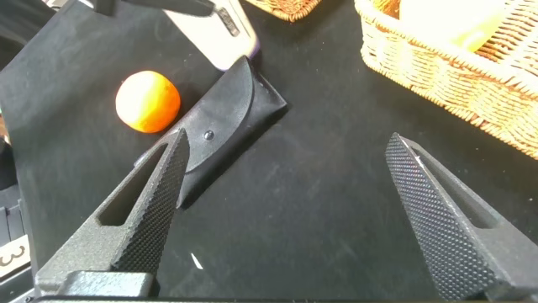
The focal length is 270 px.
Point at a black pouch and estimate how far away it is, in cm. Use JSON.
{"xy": [241, 104], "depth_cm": 27.8}
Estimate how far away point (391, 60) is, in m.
0.236
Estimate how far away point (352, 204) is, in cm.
22.9
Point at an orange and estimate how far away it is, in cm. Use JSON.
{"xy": [148, 100], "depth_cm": 31.4}
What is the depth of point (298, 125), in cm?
27.8
